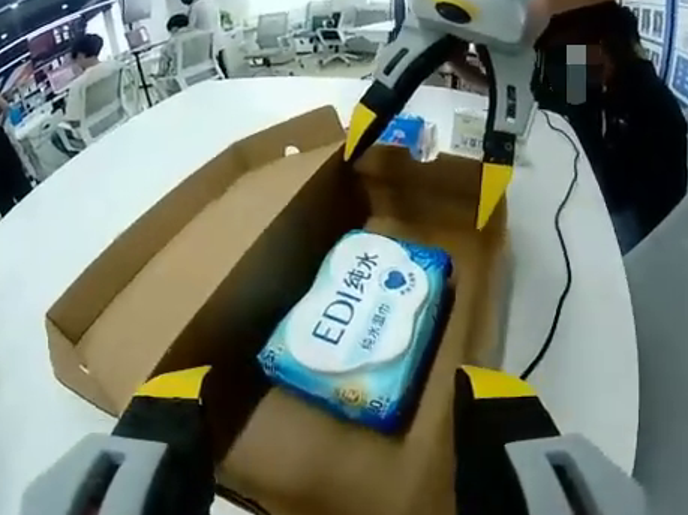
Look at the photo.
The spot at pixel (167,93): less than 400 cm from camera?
Yes
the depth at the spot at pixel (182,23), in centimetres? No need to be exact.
206 cm
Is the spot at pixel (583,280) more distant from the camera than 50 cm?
No
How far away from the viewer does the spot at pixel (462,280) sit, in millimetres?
275 mm
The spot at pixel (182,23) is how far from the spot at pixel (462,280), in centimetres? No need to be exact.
325 cm
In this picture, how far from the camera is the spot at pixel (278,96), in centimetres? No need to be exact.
68 cm
